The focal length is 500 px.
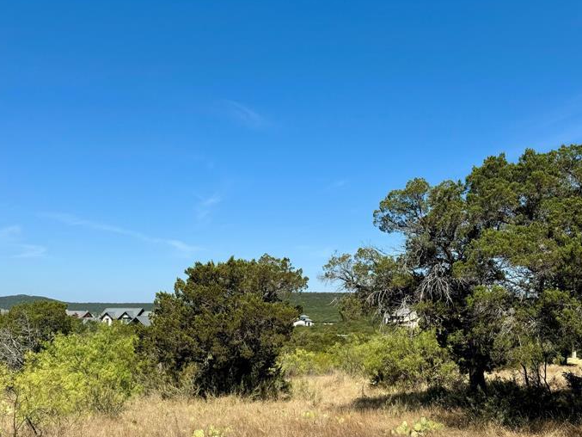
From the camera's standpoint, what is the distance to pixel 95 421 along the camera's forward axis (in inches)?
484

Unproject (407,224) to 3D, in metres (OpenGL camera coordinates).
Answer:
(3.32, -0.21, -14.10)

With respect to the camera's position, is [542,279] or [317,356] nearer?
[542,279]

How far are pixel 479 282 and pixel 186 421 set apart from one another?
8.25m

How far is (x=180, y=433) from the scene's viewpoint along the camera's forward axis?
1099 cm

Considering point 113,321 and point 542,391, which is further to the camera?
point 113,321

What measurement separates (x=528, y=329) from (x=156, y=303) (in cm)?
1414

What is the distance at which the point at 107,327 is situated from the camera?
19.5 metres

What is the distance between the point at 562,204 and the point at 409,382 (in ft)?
33.9

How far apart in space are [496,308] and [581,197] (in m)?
3.78

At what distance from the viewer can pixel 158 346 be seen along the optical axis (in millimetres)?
18498

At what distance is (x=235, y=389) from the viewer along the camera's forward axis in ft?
61.5

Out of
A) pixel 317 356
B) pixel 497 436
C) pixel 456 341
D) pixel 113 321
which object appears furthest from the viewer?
pixel 317 356

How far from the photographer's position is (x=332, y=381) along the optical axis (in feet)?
83.2

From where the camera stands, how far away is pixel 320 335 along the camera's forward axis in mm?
48083

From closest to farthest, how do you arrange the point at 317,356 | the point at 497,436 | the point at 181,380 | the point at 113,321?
the point at 497,436
the point at 181,380
the point at 113,321
the point at 317,356

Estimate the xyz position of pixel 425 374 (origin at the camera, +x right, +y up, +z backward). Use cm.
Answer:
(501, -584, -1818)

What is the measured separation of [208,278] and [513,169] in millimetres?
11532

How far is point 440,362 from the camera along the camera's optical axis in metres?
17.7

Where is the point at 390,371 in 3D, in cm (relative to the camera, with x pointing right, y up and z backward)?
(391, -599, -1912)

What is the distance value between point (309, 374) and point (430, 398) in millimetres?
15661

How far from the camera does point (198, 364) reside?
18.9 m
